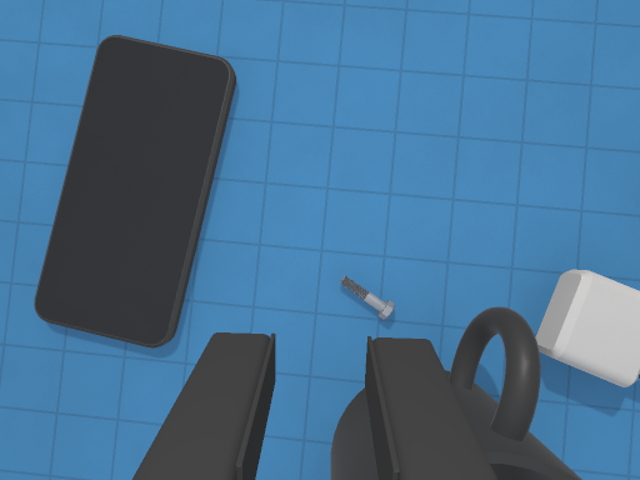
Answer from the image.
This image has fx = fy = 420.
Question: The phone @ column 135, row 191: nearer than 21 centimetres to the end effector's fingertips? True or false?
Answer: true

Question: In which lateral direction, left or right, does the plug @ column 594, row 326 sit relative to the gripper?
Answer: right

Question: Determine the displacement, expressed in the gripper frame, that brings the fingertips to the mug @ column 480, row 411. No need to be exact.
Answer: 5 centimetres right, 4 centimetres down, 4 centimetres forward

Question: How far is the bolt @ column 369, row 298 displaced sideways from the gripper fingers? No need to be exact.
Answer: 2 centimetres right

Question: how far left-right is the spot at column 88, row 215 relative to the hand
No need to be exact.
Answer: 11 centimetres left

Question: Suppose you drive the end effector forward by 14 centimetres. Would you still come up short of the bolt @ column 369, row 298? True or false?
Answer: false

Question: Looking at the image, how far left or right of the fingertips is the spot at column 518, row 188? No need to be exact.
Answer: 9 centimetres right

